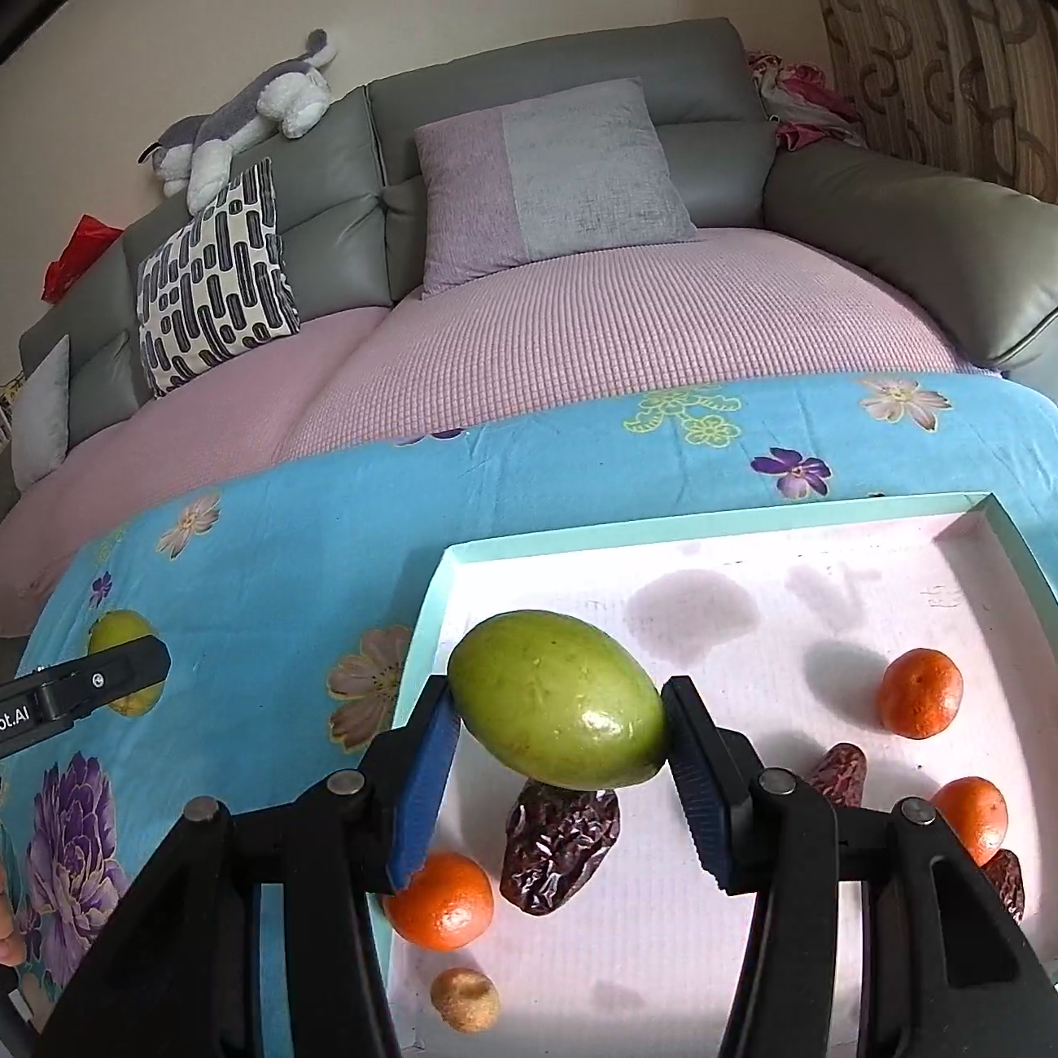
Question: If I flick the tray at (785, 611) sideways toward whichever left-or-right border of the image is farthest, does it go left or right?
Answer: left

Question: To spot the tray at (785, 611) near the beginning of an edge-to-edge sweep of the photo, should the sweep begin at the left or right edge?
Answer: right

